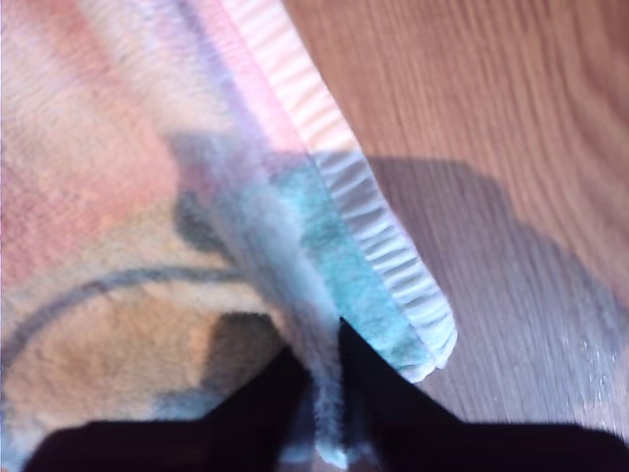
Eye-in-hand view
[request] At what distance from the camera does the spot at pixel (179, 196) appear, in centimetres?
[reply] 12.5 centimetres
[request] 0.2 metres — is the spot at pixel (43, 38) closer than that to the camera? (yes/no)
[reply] yes
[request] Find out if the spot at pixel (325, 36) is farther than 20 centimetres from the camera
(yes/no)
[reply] no
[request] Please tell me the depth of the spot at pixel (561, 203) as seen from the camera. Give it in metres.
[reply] 0.149 metres
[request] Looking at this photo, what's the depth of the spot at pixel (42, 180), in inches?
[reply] 4.7 inches
